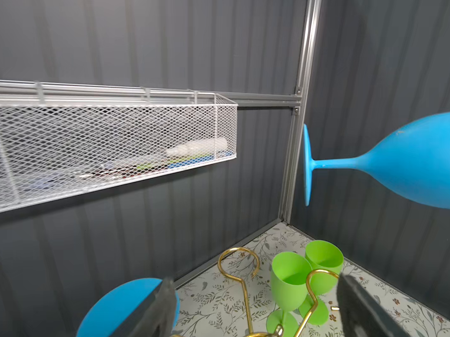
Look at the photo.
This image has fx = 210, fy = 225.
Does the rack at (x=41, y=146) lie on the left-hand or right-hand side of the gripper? left
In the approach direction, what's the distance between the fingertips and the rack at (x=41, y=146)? 18.7 cm
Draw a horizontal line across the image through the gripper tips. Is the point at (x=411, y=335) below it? yes
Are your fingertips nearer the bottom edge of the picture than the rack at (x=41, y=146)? yes
